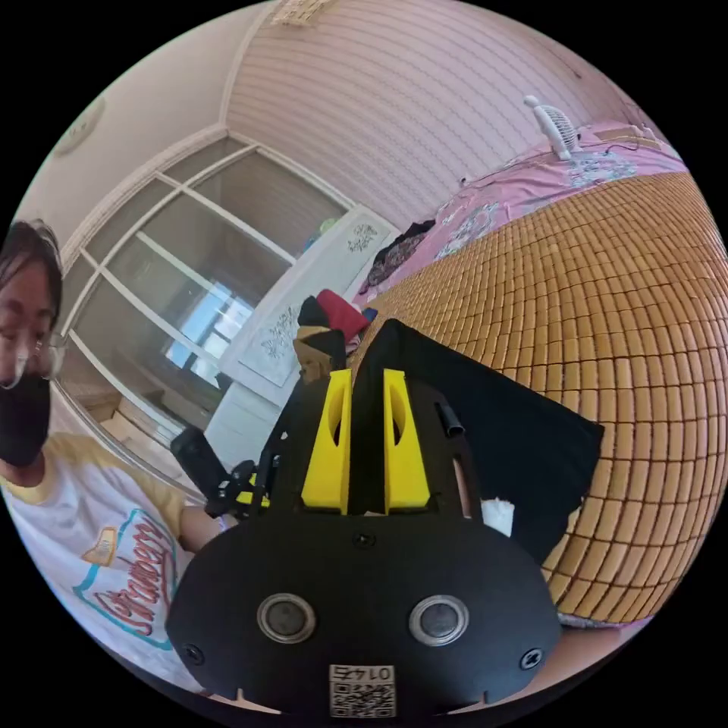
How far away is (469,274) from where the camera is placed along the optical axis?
0.486 metres

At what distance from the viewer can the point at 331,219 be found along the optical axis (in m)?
1.585

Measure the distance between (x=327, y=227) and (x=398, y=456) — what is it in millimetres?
1948

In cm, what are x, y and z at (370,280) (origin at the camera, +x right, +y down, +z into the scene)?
(3.6, -57.2, 128.5)

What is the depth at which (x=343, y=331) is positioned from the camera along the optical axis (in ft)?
2.545

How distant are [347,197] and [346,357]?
166.6 centimetres

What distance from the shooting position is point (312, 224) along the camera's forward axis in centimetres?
157.4

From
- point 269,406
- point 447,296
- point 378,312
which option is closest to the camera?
point 447,296

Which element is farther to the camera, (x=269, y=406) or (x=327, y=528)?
(x=269, y=406)

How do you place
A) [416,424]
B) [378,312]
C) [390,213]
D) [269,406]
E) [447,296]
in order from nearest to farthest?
[416,424], [447,296], [378,312], [269,406], [390,213]

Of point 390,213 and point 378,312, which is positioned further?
point 390,213

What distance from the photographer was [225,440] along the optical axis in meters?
1.149

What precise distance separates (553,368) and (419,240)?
113.3cm

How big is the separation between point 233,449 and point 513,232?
1.700m

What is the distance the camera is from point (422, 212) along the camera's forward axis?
1425 millimetres

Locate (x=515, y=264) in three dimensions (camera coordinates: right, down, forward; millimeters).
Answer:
(326, -230, 358)

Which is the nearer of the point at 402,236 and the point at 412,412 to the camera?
the point at 412,412

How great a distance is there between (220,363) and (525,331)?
1.343 metres

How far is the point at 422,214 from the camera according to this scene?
4.712 ft

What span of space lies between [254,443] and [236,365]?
517 mm

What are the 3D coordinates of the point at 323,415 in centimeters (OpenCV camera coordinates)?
(-1.7, 1.8, 8.5)

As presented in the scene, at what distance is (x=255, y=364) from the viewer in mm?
1135

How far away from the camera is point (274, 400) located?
46.31 inches
